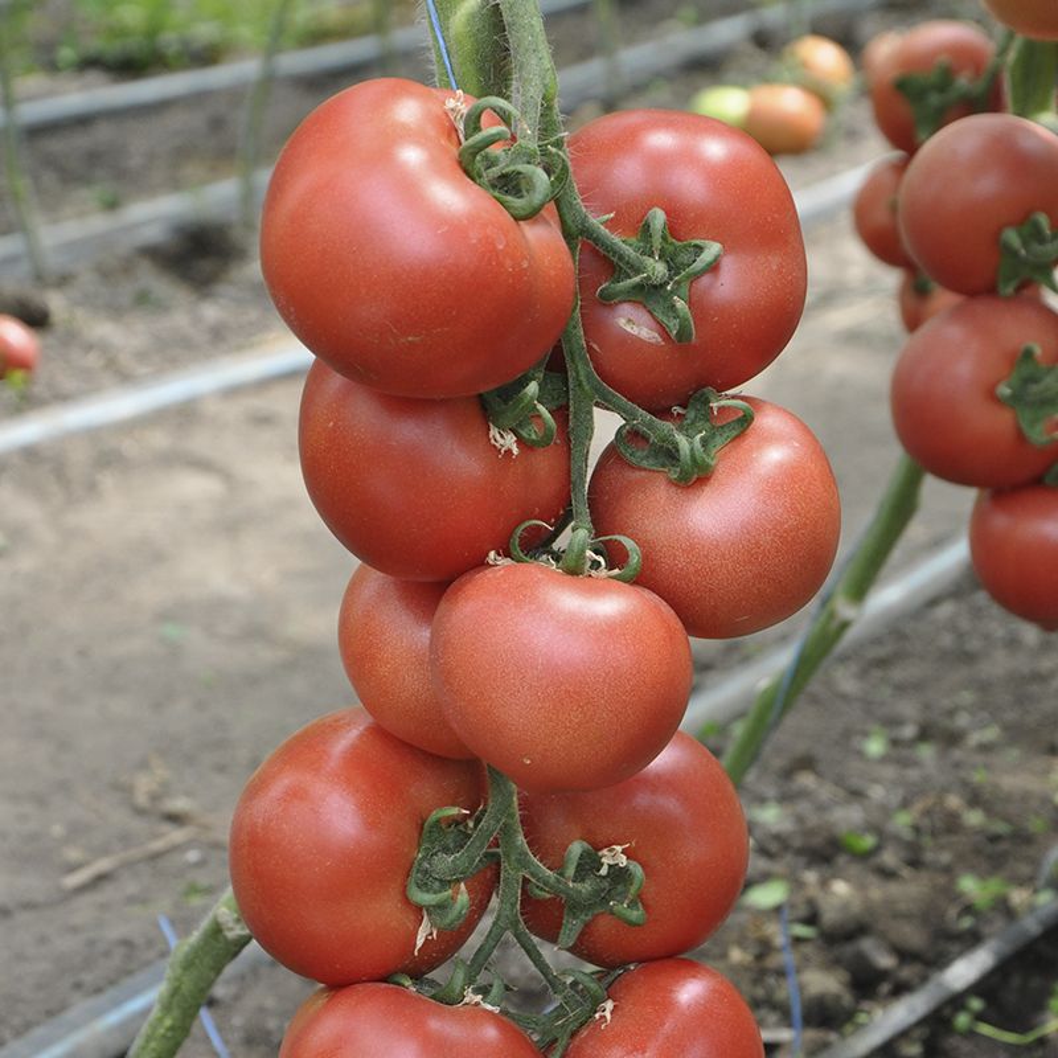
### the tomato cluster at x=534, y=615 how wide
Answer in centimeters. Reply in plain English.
Around 11.8 cm across.

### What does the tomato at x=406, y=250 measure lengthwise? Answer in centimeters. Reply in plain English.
7.3 cm, roughly.

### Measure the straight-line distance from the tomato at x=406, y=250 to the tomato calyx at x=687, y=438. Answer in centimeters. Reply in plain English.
Estimated: 9.2 cm.

